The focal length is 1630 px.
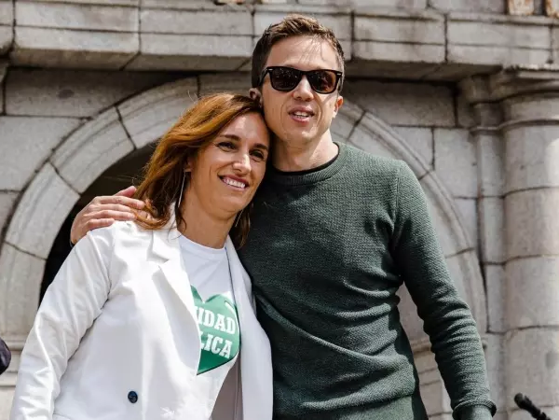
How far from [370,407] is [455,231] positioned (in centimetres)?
531

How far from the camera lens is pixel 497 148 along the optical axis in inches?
391

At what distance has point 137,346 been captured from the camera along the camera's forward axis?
4.43 m

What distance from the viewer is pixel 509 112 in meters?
9.78

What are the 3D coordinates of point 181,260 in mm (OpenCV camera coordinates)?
(-279, 144, 4623)

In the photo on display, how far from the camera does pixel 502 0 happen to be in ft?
32.0

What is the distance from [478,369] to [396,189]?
0.57 meters

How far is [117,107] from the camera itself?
9320mm

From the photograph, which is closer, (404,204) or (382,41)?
(404,204)

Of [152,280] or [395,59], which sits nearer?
[152,280]

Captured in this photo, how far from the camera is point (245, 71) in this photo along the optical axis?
30.8ft

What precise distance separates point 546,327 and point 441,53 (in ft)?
5.60

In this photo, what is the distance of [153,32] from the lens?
29.7 feet

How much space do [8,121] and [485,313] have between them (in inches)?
119

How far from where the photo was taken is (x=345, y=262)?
15.1 feet

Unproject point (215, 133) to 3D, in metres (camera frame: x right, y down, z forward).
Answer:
(-0.18, -0.22, 4.72)

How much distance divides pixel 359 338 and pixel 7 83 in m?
5.04

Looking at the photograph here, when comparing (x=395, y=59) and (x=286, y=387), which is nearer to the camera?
(x=286, y=387)

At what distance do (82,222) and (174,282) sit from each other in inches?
14.4

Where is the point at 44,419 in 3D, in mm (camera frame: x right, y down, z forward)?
(-625, 556, 4323)

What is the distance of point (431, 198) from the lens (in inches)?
385
